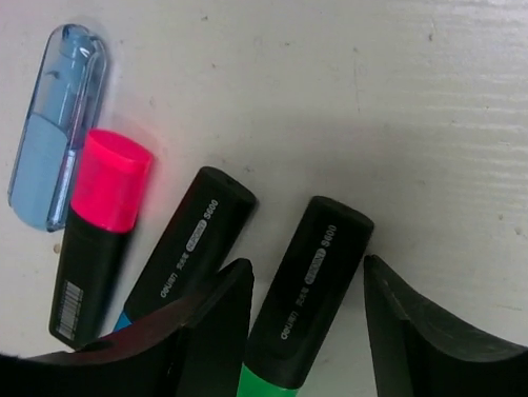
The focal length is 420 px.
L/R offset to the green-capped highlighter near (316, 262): right: 0.003 metres
